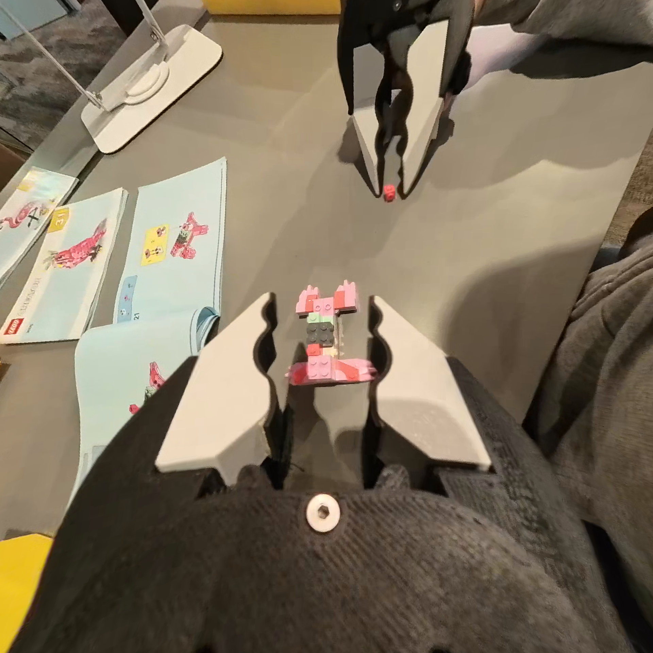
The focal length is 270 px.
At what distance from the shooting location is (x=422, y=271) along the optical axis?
8.55 inches

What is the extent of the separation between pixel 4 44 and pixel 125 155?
15.968 feet

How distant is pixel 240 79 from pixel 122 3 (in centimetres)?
263.5

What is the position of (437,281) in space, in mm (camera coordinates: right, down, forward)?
(86, -35, 212)

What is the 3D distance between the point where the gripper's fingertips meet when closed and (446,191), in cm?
16.3

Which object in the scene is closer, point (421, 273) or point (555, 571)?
point (555, 571)

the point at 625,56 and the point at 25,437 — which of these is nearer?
the point at 625,56

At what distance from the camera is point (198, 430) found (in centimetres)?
6.9

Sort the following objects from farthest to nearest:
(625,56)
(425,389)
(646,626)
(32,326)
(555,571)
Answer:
(32,326) → (625,56) → (646,626) → (425,389) → (555,571)

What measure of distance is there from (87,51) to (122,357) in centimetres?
355.7

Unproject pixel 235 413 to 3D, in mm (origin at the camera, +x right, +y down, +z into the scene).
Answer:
(-24, 23, 73)

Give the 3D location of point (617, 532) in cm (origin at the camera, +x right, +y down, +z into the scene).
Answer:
(12.9, 9.1, 12.2)

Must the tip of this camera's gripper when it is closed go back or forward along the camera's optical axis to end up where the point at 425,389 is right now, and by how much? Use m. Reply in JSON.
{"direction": "back", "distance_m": 0.071}

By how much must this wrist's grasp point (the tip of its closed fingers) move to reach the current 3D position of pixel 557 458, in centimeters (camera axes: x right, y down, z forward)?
(13.1, 9.0, 0.3)

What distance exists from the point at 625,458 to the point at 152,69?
0.653 meters

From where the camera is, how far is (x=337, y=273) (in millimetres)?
237

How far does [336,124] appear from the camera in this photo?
0.289 metres

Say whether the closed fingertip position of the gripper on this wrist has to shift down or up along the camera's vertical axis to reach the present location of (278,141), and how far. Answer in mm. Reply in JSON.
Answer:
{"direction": "up", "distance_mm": 190}

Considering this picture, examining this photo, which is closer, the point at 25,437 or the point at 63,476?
the point at 63,476

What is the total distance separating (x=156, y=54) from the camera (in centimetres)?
42.2

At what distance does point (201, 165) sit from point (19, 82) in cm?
396.9

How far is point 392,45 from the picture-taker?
205 millimetres

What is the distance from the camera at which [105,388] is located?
0.788ft

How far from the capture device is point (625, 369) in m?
0.132

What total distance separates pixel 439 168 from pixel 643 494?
0.806ft

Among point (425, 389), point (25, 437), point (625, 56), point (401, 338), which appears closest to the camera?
point (425, 389)

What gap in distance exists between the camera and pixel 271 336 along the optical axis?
106mm
